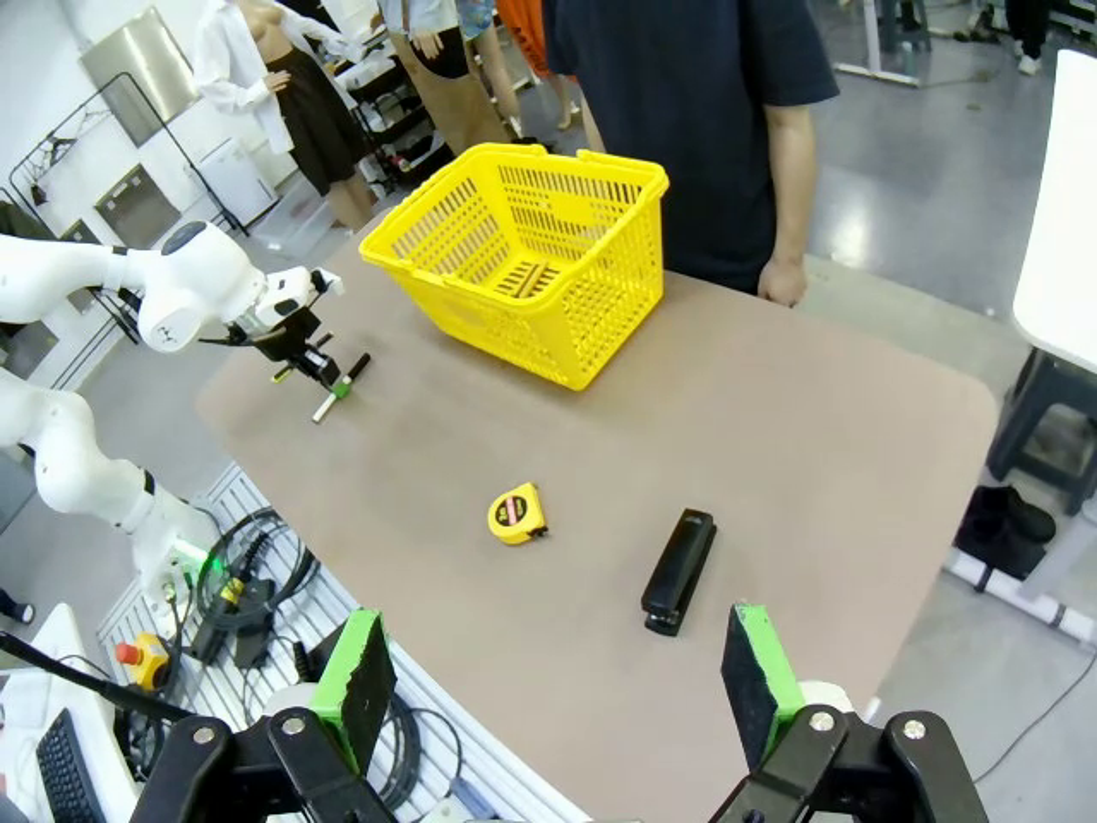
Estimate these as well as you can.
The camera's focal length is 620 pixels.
On the screen, to get to the yellow lattice plastic basket @ 527,249, which vertical direction does the tape measure @ 516,515 need to take? up
Would getting the yellow lattice plastic basket @ 527,249 to the black stapler @ 672,583 involve moving it closer to the camera or farther from the camera? closer
Is the black stapler @ 672,583 narrow enough to fit between gripper fingers opened all the way to 8.5 centimetres? Yes.
Please say whether the tape measure @ 516,515 is too wide for gripper fingers that open to 12 centimetres. No.
What is the camera-frame offset (left/right, up/down, forward/back) of the tape measure @ 516,515 relative to the black stapler @ 672,583? (in centimetres) A rough figure will do. Count right and up and forward as positive. -15, +5, +12
